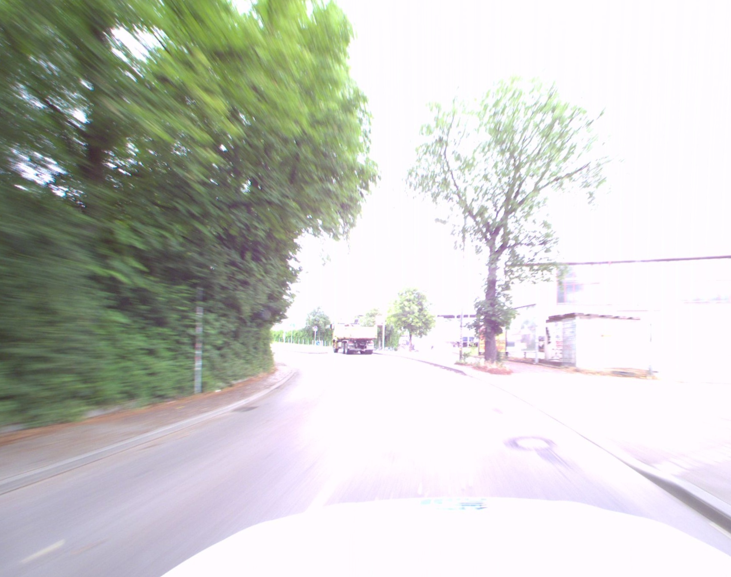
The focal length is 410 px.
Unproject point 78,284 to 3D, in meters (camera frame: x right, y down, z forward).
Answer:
(-4.91, 0.02, 8.62)

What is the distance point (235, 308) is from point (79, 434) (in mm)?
7797

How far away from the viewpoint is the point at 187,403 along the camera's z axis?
10.9 m

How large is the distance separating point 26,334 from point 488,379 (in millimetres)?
11947

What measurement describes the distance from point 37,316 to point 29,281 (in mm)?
628

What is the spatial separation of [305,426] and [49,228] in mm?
5370

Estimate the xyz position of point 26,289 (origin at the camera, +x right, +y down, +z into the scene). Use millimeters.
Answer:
(-5560, 115, 8417)

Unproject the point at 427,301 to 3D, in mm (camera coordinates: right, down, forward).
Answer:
(9038, 1897, 56634)

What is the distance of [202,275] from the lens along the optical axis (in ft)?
45.0

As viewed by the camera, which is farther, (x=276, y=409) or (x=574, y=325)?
(x=574, y=325)

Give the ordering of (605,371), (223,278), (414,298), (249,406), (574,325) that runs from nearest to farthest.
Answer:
(249,406) < (223,278) < (605,371) < (574,325) < (414,298)

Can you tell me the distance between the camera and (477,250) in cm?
1780

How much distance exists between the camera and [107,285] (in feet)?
35.3

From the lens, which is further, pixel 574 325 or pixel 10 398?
pixel 574 325

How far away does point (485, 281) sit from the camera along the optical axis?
18.8 metres

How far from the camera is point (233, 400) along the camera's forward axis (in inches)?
451

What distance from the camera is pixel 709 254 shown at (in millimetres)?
31720

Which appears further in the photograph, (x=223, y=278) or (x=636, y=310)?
(x=636, y=310)

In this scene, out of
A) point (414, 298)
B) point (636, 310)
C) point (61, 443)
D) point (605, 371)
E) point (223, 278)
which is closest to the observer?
point (61, 443)

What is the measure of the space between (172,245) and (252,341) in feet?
22.5

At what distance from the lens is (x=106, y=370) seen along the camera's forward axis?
9813 mm

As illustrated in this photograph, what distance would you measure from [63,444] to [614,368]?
1893 cm

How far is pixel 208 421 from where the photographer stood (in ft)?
30.0
